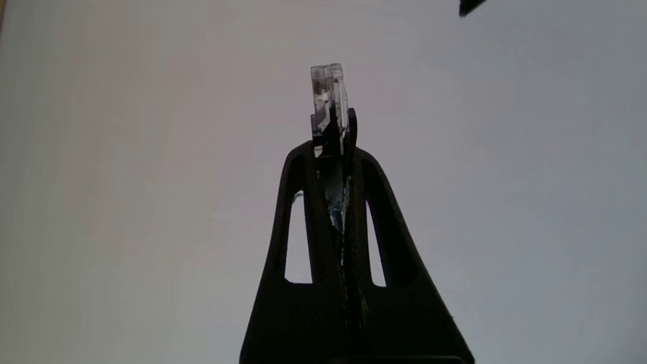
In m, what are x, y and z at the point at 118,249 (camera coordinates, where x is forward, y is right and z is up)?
(0.413, -0.207, -0.068)

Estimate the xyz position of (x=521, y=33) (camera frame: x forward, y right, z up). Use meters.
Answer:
(0.458, 0.209, 0.157)

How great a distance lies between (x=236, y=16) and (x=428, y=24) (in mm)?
203

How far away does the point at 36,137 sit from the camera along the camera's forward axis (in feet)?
1.350

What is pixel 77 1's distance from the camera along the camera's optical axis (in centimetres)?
42.3

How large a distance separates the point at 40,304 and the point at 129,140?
186mm

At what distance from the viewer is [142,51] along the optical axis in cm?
42.7

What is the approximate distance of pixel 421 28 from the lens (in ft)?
1.475

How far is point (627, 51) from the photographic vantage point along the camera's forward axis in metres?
0.466

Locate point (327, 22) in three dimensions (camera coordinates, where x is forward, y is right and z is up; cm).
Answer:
(44.4, 0.3, 16.9)

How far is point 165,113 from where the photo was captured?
0.425 m

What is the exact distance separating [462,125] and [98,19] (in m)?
0.398

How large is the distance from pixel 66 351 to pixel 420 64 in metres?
0.465

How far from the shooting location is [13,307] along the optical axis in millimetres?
399

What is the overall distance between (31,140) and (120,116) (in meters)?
0.095

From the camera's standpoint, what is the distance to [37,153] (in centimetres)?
41.1

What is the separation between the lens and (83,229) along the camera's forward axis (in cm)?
41.0
